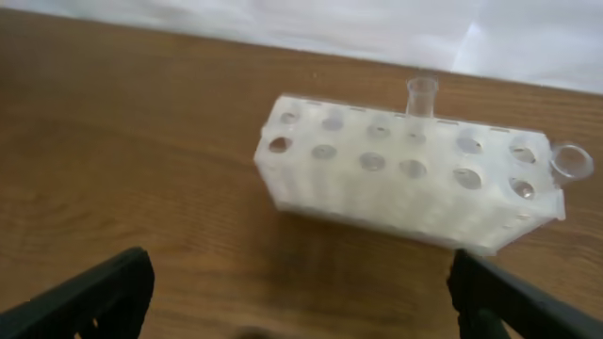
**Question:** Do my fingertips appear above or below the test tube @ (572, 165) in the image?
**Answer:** below

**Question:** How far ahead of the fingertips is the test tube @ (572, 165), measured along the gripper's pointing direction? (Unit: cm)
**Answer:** 17.9cm

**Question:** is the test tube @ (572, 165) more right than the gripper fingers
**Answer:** yes

